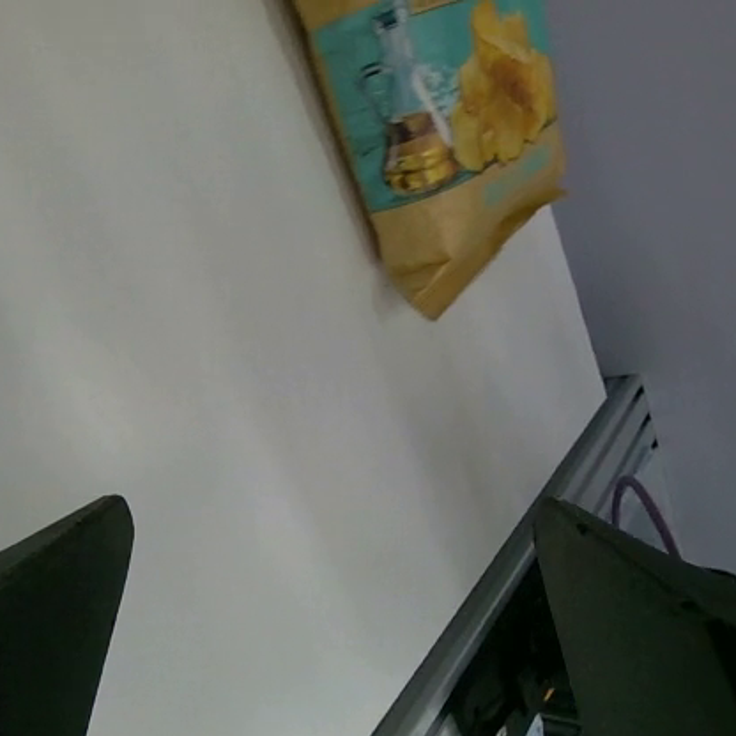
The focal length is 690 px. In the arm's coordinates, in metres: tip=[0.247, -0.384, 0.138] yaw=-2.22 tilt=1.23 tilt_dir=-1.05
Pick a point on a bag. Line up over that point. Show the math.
Bag: pixel (436, 87)
Going straight down, the gripper lands at: (57, 530)
Gap right in the image ≈ 0.130 m
Gap up in the image ≈ 0.211 m
Image right, in the arm's axes = (cos(yaw), sin(yaw)) = (cos(-2.22), sin(-2.22)) = (-0.605, -0.797)
Image up, in the arm's axes = (-sin(yaw), cos(yaw)) = (0.797, -0.605)
Move = gap right · image right + gap up · image up = 0.130 · (-0.605, -0.797) + 0.211 · (0.797, -0.605) = (0.090, -0.231) m
Goal = tip + move = (0.247, -0.384) + (0.090, -0.231) = (0.337, -0.615) m
Length of the move = √(0.090² + (-0.231)²) = 0.248 m
Already lined up (within 0.02 m)? 0.248 ≥ 0.02, so no
